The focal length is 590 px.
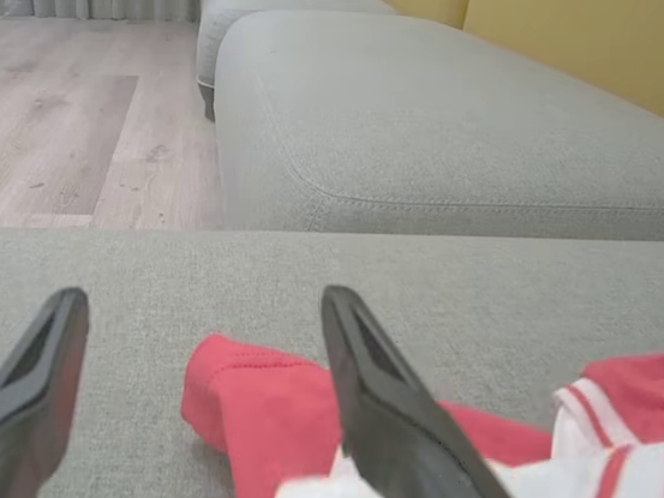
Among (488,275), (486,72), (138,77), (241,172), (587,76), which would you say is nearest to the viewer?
(488,275)

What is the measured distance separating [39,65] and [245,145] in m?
1.825

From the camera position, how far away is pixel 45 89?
1886 mm

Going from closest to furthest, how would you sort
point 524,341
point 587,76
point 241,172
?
point 524,341
point 241,172
point 587,76

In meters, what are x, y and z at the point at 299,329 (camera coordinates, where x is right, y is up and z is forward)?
(-0.016, -0.039, 0.285)

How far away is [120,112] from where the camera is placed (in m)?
1.762

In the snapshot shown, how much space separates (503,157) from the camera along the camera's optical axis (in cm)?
63.2

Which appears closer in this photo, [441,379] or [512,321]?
[441,379]

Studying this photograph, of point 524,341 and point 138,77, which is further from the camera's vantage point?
point 138,77

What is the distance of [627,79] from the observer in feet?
3.360

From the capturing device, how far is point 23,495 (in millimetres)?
70

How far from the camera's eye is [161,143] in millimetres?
1554

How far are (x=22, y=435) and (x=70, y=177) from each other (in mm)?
1369

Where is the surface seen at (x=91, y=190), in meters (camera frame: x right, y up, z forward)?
(-0.539, 0.136, 1.255)

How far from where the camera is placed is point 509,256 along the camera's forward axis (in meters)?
0.394

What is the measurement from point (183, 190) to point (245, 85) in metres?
0.434

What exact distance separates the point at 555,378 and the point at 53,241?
0.280 meters

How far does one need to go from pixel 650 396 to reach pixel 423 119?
50.6cm

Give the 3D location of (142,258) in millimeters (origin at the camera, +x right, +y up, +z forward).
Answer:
(-110, -5, 331)

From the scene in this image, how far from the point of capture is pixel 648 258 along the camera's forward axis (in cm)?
41.3

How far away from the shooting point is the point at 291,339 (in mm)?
276

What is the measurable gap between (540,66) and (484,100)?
1.271 ft

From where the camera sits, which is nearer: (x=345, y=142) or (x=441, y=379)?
(x=441, y=379)
